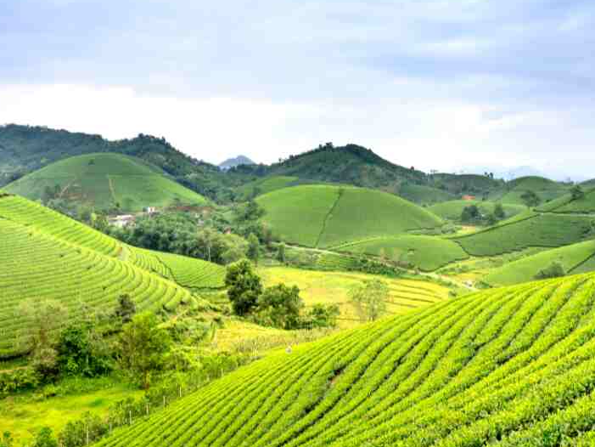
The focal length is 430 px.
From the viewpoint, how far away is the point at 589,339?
14875mm

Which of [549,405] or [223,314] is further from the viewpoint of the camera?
[223,314]

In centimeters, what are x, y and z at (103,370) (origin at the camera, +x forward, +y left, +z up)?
(5291, 2360, -1843)

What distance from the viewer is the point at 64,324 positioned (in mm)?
58431

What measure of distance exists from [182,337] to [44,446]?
30317mm

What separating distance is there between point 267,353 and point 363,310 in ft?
107

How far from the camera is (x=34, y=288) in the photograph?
68.3 m

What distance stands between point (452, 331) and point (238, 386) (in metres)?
16.5

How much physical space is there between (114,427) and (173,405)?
224 inches

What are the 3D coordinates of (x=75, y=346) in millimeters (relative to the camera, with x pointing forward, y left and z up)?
(53182, 26907, -15370)

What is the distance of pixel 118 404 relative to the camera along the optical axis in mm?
40287

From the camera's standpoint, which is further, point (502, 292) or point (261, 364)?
point (261, 364)

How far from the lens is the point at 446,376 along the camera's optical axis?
57.4ft

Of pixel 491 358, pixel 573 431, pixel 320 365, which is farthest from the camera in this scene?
pixel 320 365

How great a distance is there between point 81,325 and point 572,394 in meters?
59.7

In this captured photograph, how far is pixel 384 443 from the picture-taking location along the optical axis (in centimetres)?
1184

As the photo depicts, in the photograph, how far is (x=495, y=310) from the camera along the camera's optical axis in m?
22.7

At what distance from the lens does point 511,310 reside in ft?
70.7

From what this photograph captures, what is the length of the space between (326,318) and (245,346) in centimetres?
2230

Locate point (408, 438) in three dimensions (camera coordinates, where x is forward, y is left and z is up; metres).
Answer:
(11.08, -3.08, -5.95)

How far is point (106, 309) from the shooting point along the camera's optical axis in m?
66.5

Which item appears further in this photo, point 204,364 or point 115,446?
point 204,364

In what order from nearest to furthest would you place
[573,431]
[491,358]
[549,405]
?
[573,431] < [549,405] < [491,358]
